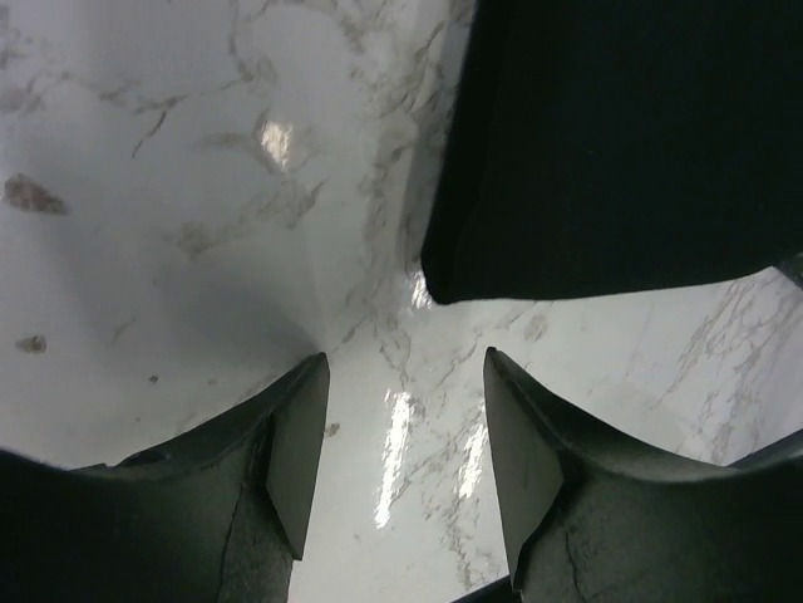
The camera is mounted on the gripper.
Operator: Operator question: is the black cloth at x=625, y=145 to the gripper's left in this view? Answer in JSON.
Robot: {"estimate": false}
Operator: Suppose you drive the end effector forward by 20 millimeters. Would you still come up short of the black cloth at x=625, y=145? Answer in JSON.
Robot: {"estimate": true}
